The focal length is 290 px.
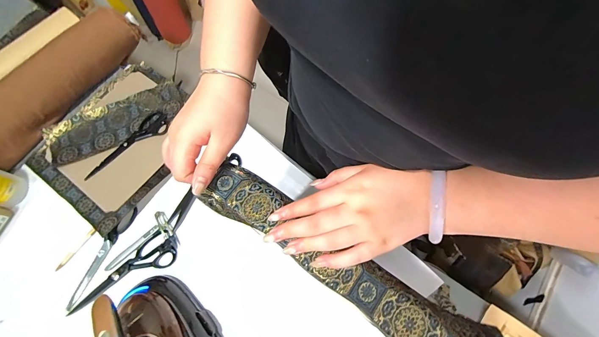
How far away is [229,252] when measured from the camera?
655mm

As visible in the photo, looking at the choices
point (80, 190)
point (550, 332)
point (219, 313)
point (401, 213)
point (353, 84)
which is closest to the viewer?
point (353, 84)

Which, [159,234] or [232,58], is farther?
[159,234]

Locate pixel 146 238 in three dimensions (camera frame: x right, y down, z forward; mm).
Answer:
(-349, 160, 656)

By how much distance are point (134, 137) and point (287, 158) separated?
41.0 centimetres

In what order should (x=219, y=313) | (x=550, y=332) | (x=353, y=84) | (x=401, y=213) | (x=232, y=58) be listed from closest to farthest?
(x=353, y=84) → (x=401, y=213) → (x=232, y=58) → (x=219, y=313) → (x=550, y=332)

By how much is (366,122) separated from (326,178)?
0.342 ft

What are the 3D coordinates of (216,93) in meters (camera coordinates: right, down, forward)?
(-0.089, -0.080, 0.308)

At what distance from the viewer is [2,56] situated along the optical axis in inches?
30.02

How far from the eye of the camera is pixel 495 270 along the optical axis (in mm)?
1019

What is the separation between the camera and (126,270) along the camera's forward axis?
2.057ft

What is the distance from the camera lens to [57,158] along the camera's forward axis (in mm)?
727

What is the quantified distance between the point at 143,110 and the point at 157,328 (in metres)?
0.542

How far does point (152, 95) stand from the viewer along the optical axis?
790 mm

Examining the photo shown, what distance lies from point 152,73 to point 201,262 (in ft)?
1.810

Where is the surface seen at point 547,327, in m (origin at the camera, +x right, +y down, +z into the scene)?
(0.679, 0.437, 0.790)

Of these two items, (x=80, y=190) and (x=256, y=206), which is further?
(x=80, y=190)

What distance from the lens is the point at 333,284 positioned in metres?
0.288

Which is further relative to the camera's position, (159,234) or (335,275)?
(159,234)

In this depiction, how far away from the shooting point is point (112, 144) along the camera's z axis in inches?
29.38

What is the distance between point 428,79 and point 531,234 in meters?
0.193

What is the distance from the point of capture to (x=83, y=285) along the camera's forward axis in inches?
24.49

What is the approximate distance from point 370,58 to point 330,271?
0.213m
